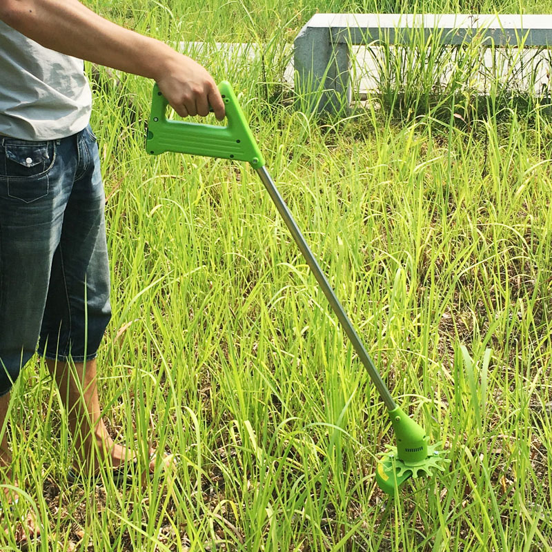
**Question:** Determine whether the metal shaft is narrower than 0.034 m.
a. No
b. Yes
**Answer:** b. Yes

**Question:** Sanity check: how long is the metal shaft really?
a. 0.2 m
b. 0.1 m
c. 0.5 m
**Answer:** c. 0.5 m

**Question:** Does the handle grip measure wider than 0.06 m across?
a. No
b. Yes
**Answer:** b. Yes

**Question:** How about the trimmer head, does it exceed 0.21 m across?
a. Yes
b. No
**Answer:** b. No

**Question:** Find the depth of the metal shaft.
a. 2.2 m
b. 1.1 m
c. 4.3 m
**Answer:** a. 2.2 m

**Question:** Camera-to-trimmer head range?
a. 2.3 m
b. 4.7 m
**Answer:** a. 2.3 m

